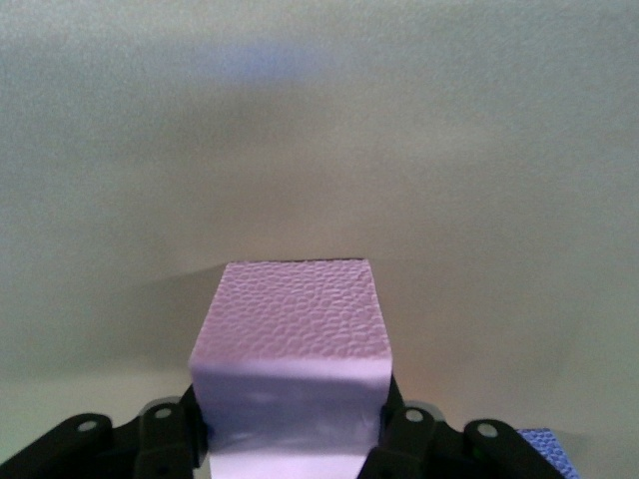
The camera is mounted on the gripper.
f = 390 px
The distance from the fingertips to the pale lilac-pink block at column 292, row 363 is 57 millimetres.
